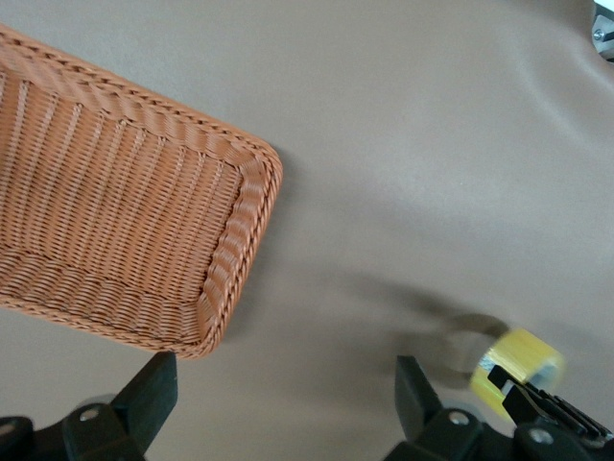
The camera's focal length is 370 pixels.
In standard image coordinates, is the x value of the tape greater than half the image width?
Yes

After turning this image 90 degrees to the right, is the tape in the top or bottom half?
Bottom

